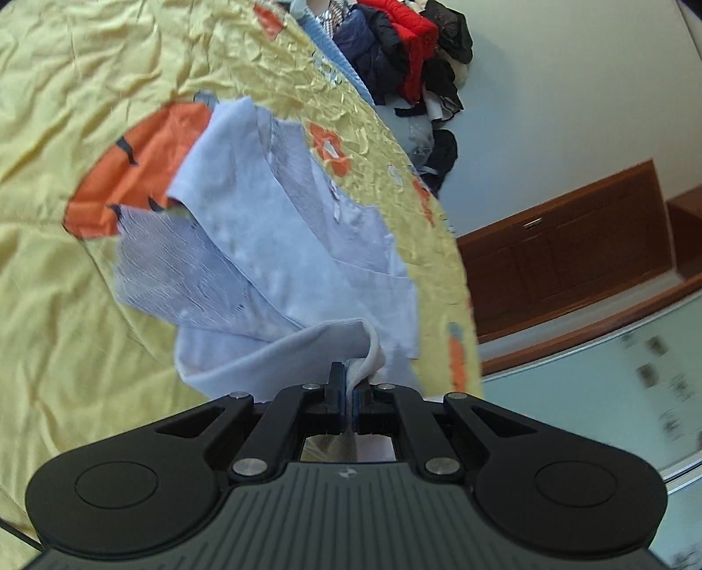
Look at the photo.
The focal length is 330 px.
Out of the spot at (512, 298) and the yellow bedspread at (66, 307), which is closer in?
Answer: The yellow bedspread at (66, 307)
Out of the spot at (115, 431) and the spot at (461, 244), which is closer in?
Answer: The spot at (115, 431)
Out of the spot at (326, 168) and the spot at (180, 424), which is closer in?
Answer: The spot at (180, 424)
Out of the spot at (338, 208) and the spot at (621, 320), which is closer in?
Answer: The spot at (338, 208)
What is the direct line distance between the spot at (621, 320) and the yellow bedspread at (66, 307), in inches?
Answer: 65.7 inches
Compute the norm of the vector from the spot at (326, 168) to the spot at (512, 298). In inches, please.
Answer: 91.5 inches
